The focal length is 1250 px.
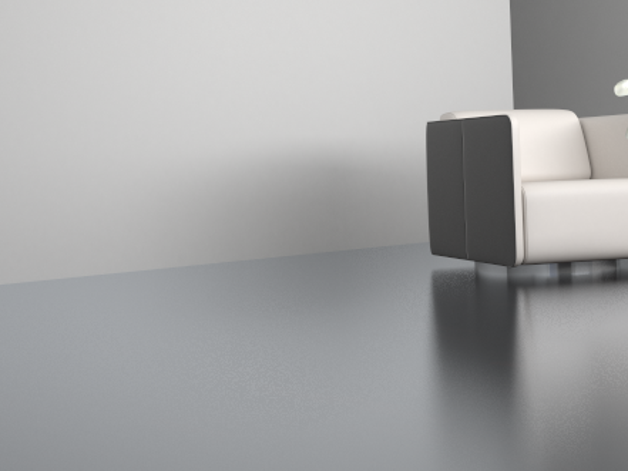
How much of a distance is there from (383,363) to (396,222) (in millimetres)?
4127

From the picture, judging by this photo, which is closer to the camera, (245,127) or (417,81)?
(245,127)

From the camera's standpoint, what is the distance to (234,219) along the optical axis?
6401mm

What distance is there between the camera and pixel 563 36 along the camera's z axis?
30.4 ft

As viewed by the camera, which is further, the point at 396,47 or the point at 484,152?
the point at 396,47

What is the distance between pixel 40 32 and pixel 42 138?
0.48 m

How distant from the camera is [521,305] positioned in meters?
4.17

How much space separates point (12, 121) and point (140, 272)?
0.93 meters

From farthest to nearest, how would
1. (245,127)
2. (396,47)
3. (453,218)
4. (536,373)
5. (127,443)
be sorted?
(396,47) → (245,127) → (453,218) → (536,373) → (127,443)

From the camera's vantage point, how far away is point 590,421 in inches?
92.8

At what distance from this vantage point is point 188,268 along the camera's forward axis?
6.08 m

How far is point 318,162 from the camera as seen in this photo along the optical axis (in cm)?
678

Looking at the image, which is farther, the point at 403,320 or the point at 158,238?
the point at 158,238

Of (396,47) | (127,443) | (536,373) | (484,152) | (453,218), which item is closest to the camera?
(127,443)

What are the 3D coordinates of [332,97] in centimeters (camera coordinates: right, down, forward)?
(10, -76, 684)

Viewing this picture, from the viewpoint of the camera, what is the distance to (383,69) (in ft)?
23.3

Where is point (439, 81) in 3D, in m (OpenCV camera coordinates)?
(0.75, -0.92, 7.41)

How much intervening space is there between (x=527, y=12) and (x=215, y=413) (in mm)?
7454

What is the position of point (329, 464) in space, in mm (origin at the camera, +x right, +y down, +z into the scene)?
(27, 372, 2110)

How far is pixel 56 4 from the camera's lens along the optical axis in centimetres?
567

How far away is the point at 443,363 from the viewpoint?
3.07 metres

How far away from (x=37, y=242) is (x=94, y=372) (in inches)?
104

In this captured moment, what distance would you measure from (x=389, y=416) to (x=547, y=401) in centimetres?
33
